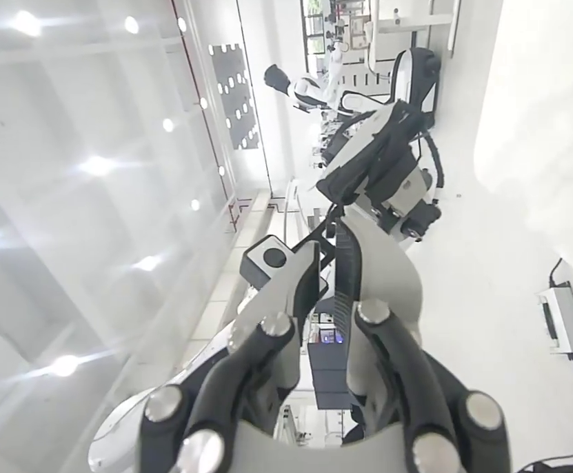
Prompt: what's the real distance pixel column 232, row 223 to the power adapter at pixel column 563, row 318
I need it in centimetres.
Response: 646.5

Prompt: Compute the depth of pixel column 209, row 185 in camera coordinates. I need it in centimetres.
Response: 649.9

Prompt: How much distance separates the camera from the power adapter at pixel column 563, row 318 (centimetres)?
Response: 103.0

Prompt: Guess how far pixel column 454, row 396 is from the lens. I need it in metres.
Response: 0.069

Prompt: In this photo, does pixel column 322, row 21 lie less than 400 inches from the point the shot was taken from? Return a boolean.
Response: true

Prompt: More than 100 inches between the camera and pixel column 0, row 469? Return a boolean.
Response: true

